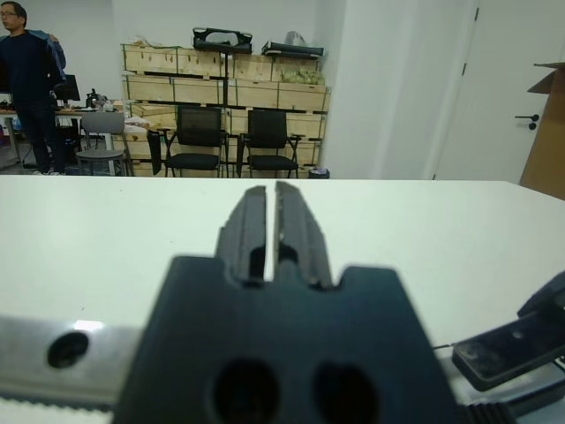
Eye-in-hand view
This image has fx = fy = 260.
Question: What's the depth of pixel 493,148 in this frame? Use feet.
Answer: 6.8 ft from the camera.

Question: What's the depth of pixel 90,71 in this frame? Use feet.
Answer: 9.7 ft from the camera.

Question: What's the depth of pixel 437,229 in this frame? Use feet.
Answer: 1.4 ft from the camera.

